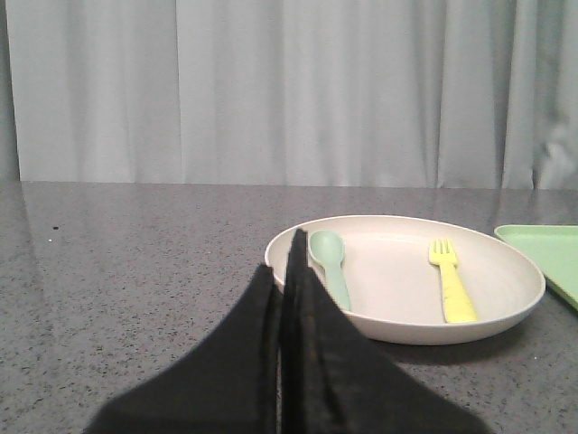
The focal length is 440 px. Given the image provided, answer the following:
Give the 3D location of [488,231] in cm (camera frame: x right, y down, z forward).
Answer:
(24.3, 4.2, 54.7)

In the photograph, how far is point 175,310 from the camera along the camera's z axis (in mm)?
352

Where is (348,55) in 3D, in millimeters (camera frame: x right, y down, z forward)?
(95, -230, 723)

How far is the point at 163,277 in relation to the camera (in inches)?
16.26

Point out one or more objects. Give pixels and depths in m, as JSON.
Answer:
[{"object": "fork", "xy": [452, 279], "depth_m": 0.375}, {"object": "tray", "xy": [552, 258], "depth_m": 0.456}, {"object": "spoon", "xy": [330, 267], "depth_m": 0.398}, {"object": "plate", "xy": [405, 330], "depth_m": 0.282}]

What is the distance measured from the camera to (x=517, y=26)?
703 millimetres

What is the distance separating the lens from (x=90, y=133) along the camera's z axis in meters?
0.763

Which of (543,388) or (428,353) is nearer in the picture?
(543,388)

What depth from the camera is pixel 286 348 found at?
10.1cm

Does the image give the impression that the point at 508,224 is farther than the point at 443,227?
Yes

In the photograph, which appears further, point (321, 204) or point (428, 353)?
point (321, 204)

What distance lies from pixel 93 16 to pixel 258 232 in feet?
1.539

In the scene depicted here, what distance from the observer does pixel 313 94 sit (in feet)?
2.424

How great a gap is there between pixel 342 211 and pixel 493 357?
0.349 m

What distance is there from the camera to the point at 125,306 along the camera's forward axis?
36.0 cm

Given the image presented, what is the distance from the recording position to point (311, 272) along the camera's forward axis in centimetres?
11.0

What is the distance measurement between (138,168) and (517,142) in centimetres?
64.6

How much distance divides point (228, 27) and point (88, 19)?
0.226 metres
